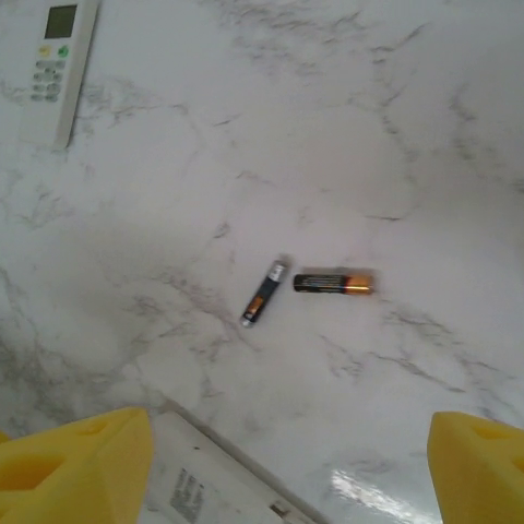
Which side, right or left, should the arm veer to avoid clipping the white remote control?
Right
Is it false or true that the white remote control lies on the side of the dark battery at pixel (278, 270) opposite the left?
False
